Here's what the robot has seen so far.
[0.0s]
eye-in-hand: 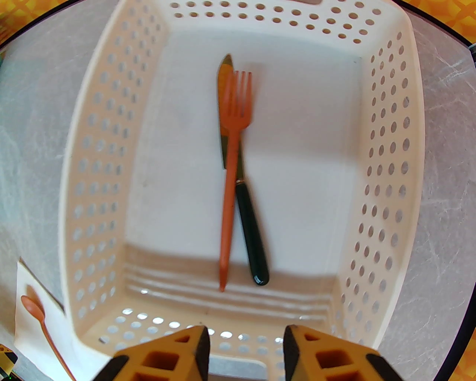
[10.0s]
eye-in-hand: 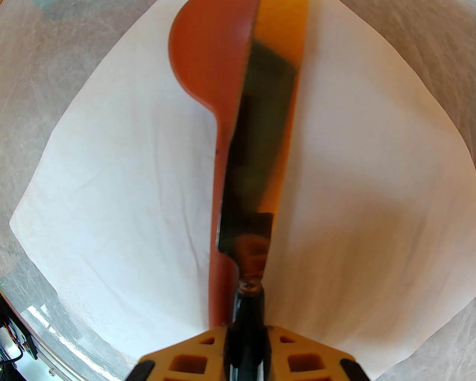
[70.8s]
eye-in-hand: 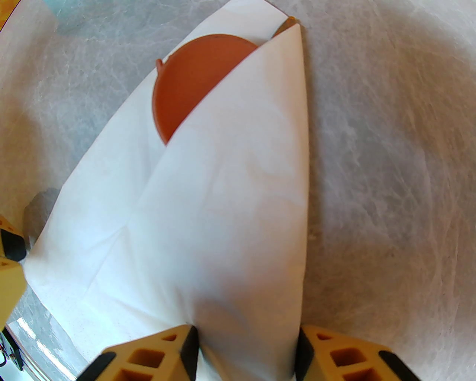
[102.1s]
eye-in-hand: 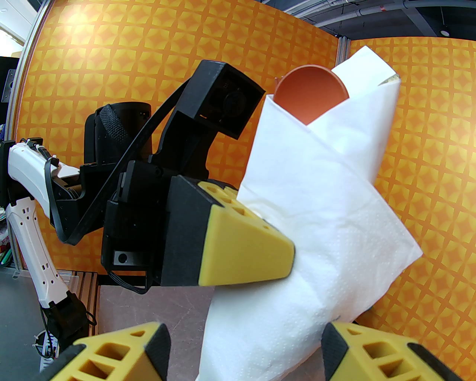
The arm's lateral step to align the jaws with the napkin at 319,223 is 2.7 cm right.
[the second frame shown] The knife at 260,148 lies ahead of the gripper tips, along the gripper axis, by 1.0 cm.
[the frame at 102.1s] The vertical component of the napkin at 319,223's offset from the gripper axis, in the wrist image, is 3.7 cm up.
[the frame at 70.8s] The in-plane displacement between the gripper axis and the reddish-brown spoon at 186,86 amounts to 1.9 cm left and 8.6 cm up.
